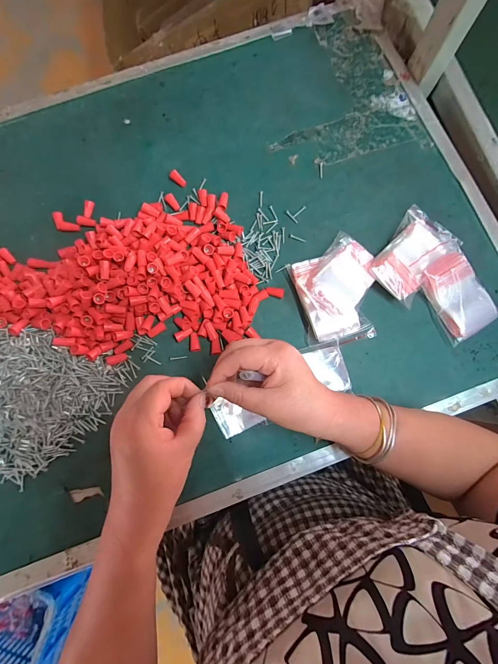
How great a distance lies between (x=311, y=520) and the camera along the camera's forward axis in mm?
335

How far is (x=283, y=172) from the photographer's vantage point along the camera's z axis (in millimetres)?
413

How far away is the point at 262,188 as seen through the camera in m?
0.410

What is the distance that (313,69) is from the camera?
442mm

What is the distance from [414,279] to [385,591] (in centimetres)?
29.9

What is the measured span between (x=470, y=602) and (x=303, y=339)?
253 millimetres

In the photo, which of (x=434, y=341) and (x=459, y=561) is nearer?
(x=459, y=561)

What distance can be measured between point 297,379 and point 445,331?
21.9cm

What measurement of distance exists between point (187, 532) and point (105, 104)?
0.625 meters

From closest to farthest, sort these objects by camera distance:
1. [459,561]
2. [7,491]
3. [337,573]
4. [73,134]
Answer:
[459,561], [337,573], [7,491], [73,134]

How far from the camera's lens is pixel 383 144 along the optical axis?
421mm

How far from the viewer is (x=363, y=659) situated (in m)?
0.179

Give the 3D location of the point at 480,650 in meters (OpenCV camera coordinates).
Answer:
(0.118, 0.162, 0.158)

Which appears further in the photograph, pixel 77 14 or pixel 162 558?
pixel 77 14

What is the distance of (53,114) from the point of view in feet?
1.465

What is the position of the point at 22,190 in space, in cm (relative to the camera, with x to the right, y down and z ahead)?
(-30.9, -19.3, 42.2)

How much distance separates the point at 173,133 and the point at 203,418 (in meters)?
0.397

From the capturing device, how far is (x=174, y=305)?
0.376 metres

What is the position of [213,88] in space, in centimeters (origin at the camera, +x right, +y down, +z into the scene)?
(-5.0, -35.0, 44.6)

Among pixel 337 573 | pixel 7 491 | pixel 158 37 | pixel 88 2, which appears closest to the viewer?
pixel 337 573

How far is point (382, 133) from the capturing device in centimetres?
42.5

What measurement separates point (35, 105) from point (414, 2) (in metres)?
0.562

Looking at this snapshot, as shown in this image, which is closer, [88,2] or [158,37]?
[158,37]
